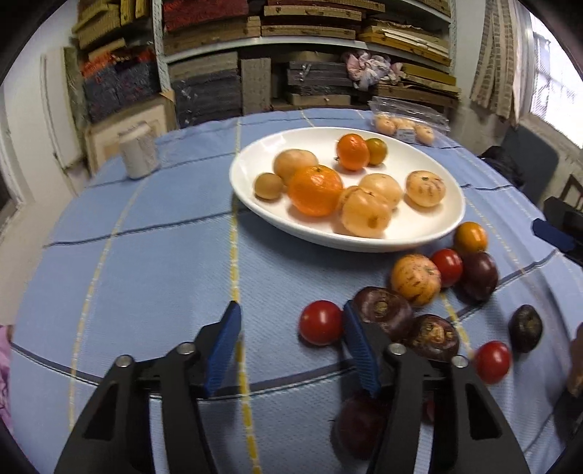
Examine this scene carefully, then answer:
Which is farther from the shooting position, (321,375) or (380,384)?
(321,375)

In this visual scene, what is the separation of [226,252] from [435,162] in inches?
10.93

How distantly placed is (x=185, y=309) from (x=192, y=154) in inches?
12.06

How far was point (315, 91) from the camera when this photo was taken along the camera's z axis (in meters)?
1.051

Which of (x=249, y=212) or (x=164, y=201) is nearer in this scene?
(x=249, y=212)

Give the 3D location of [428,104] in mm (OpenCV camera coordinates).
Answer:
(915, -965, 1072)

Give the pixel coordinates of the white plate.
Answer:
(255, 204)

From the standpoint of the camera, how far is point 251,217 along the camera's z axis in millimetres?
213

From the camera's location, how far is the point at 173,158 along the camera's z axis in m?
0.345

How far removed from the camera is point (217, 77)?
91.0 centimetres

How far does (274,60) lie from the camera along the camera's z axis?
95.5 centimetres

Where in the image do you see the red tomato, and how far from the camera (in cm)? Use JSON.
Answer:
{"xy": [320, 322], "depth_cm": 11.9}

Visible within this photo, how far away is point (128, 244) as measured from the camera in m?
0.193

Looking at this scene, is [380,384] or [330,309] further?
[330,309]

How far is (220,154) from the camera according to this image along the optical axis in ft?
1.084

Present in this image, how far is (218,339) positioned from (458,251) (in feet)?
0.656

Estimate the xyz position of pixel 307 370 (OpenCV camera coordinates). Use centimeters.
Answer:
(0.9, 7.3, 11.9)

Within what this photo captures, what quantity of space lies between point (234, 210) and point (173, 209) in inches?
3.09

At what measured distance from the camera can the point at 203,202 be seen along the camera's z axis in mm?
236
